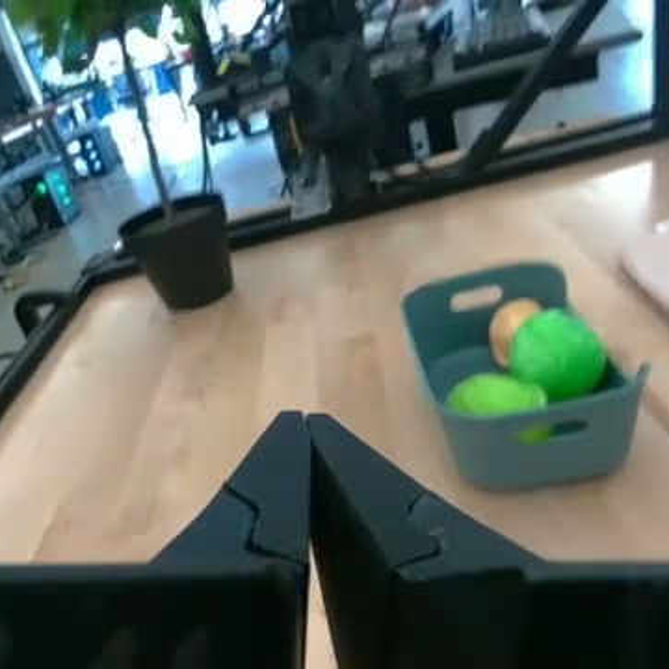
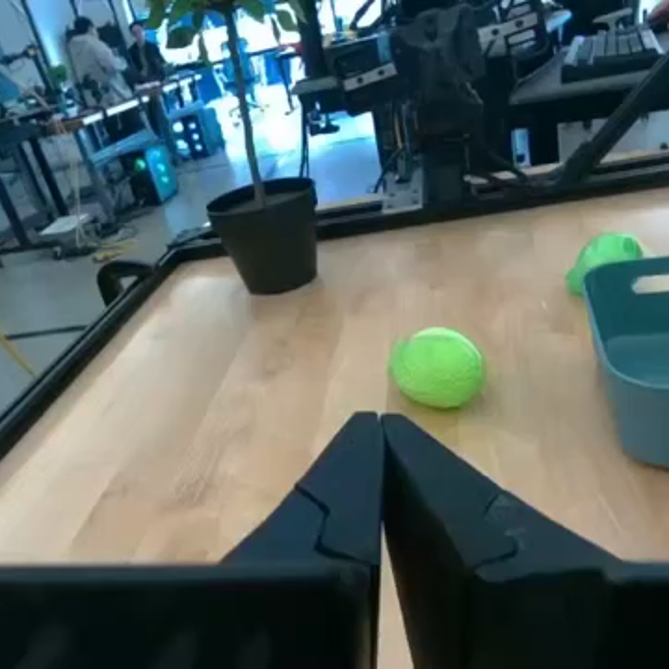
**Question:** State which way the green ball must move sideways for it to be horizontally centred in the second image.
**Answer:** Left.

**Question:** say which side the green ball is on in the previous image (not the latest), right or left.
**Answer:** Right.

